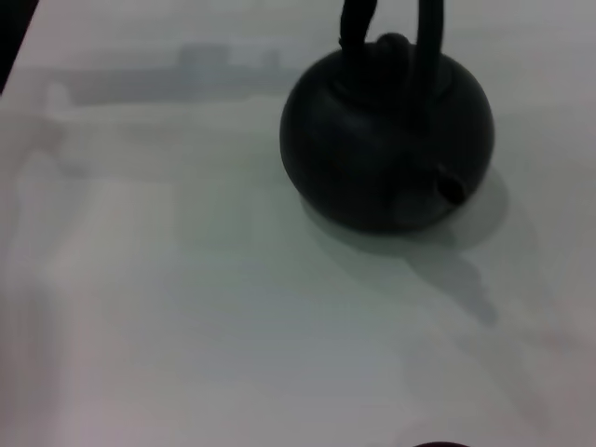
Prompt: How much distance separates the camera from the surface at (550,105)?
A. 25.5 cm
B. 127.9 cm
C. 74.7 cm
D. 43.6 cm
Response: D

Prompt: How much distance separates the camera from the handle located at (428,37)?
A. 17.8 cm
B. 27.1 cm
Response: B

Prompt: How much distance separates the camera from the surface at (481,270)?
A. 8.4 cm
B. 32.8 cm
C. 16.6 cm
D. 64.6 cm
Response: B

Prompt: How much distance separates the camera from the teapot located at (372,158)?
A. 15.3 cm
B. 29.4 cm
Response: B

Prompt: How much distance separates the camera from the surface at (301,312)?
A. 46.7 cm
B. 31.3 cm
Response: B

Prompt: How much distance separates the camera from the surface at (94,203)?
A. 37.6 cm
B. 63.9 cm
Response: A

